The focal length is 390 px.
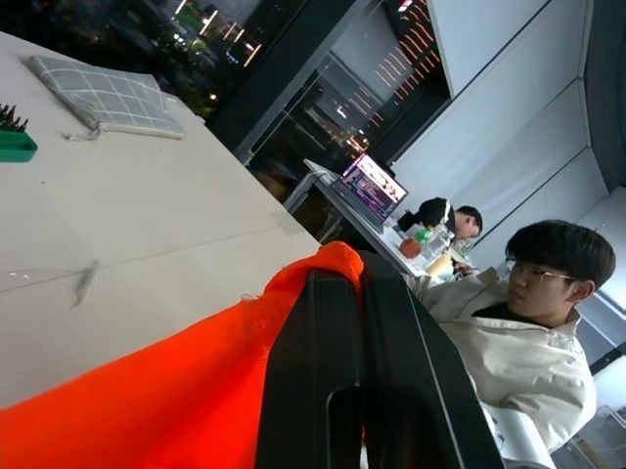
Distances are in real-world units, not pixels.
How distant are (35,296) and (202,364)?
0.214m

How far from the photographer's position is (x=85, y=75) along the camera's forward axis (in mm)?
499

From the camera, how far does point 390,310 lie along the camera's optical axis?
0.232ft

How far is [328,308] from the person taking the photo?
0.070 m

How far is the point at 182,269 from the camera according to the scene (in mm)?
385

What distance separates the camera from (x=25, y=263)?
264 millimetres

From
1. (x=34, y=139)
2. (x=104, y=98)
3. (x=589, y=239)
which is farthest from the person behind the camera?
(x=589, y=239)

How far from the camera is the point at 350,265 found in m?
0.085

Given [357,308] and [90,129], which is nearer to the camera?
[357,308]

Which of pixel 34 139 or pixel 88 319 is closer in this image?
pixel 88 319

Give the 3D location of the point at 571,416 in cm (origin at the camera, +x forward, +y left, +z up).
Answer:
(71.7, -48.8, -34.2)

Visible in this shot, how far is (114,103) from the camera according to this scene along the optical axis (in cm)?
51.3

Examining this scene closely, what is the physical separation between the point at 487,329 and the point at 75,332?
81.1 centimetres

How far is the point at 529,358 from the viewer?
30.81 inches

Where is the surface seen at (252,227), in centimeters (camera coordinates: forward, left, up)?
(59.0, 9.2, 1.4)

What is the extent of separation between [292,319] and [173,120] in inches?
25.61

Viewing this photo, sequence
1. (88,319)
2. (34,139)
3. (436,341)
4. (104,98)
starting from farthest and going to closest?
(104,98)
(34,139)
(88,319)
(436,341)

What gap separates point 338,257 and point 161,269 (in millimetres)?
313

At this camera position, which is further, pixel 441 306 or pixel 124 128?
pixel 441 306

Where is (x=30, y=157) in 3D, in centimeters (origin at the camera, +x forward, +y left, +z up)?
(34.1, 25.3, 7.1)

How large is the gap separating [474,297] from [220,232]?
698mm

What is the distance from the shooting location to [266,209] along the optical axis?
0.701 m
